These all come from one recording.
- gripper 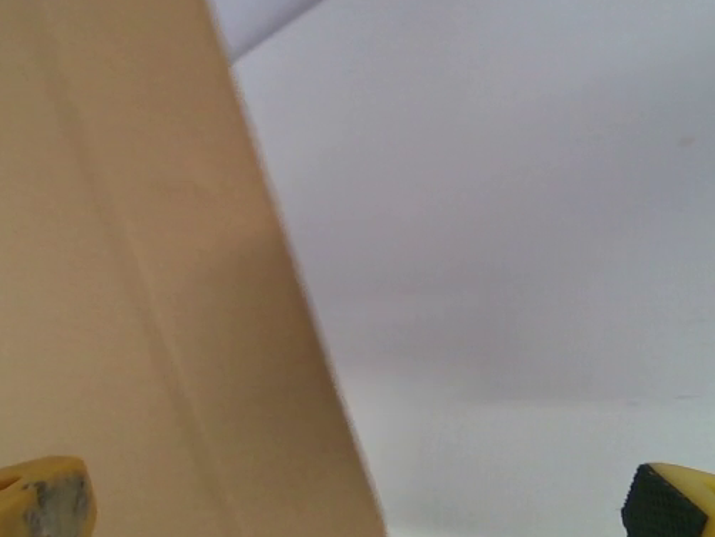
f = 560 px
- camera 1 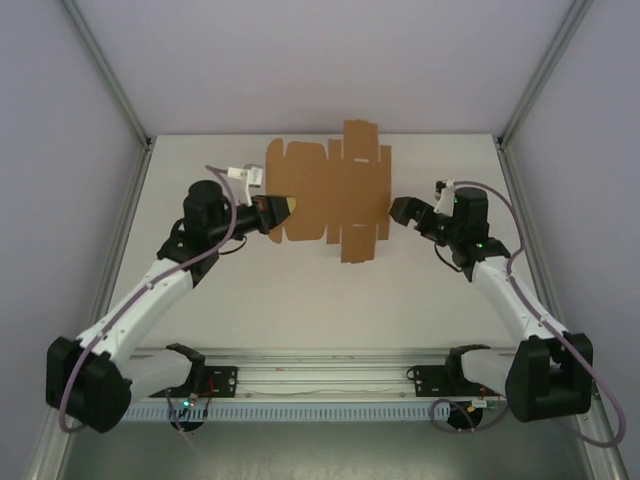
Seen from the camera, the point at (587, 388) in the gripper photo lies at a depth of 25.5 centimeters.
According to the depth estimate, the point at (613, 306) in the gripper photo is 26.0 centimeters from the camera.
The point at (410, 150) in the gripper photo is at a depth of 39.5 centimeters.
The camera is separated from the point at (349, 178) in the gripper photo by 43.3 centimeters.
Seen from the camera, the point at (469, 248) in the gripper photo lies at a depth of 32.9 centimeters.
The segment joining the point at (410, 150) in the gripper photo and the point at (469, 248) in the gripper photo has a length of 10.1 centimeters.
